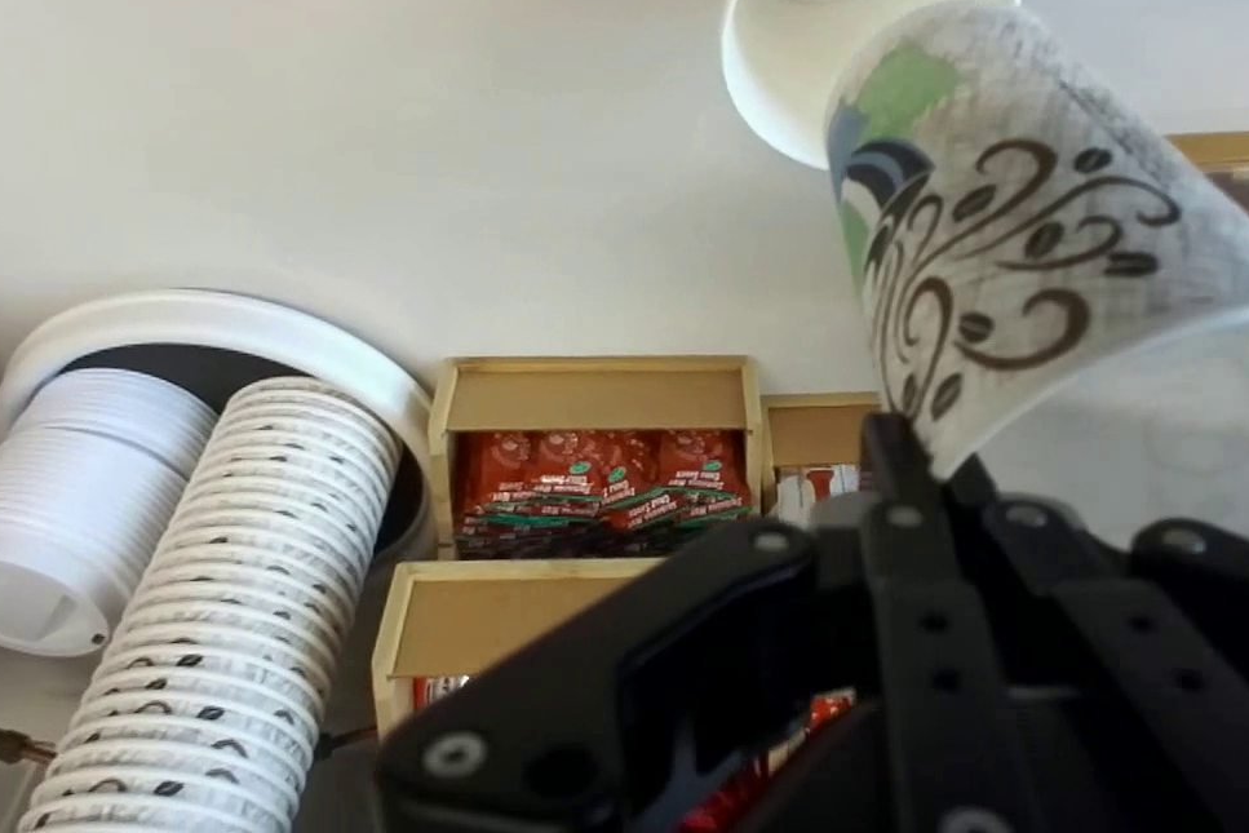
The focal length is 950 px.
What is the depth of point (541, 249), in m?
0.457
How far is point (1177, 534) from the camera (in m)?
0.121
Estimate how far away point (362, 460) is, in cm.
46.8
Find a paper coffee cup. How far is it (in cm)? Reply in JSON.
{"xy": [1115, 346], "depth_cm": 12.7}
